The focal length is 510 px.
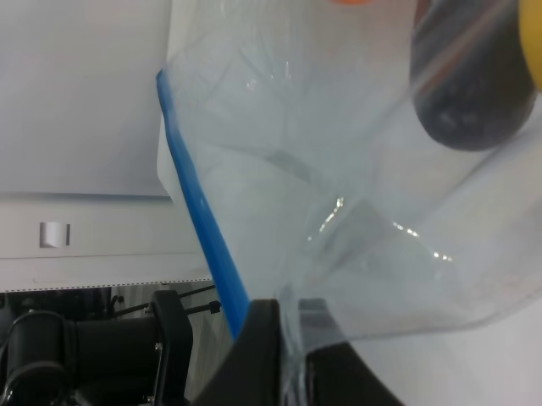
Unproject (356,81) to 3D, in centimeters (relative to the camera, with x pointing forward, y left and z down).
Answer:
(36.7, -6.3, -8.9)

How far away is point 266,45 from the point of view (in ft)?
1.619

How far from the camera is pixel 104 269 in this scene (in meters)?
1.574

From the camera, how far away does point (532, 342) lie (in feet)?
0.804

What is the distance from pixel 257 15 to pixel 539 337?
398mm

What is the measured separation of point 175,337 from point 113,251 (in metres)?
1.053

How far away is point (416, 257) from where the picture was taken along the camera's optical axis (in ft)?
1.010

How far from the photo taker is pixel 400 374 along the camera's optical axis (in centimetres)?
32.5

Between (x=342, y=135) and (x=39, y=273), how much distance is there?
4.526ft

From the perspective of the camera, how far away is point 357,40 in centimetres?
36.6

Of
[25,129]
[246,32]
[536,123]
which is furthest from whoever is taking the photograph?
[25,129]

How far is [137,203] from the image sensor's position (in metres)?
1.484

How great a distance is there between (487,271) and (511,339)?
0.116 ft

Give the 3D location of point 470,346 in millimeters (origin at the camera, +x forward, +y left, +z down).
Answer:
(278, -109, 76)

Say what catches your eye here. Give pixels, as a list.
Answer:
- eggplant (466,94)
- blue strip (199,220)

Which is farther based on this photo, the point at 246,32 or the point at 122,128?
the point at 122,128

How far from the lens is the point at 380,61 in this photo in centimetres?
34.3

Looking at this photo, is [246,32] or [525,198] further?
[246,32]
